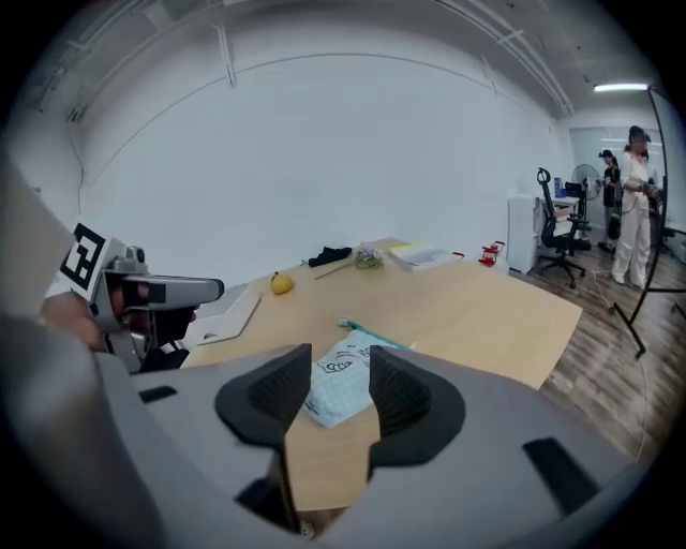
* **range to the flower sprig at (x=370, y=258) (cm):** 65
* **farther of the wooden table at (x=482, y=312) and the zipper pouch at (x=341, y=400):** wooden table
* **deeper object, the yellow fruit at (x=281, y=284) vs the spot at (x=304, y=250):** spot at (x=304, y=250)
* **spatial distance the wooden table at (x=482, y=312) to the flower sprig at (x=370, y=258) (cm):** 44
